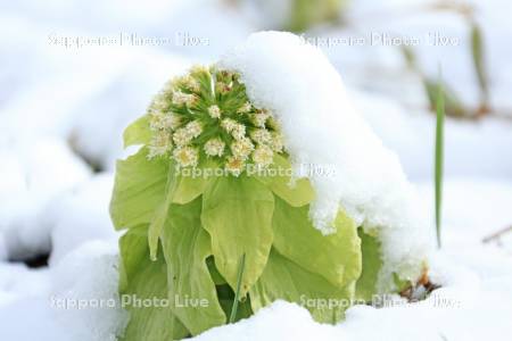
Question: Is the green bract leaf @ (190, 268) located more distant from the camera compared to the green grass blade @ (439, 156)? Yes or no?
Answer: no

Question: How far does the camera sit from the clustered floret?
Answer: 21.1 inches

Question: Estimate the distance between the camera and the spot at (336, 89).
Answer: 21.7 inches

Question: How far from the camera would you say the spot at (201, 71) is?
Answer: 21.7 inches

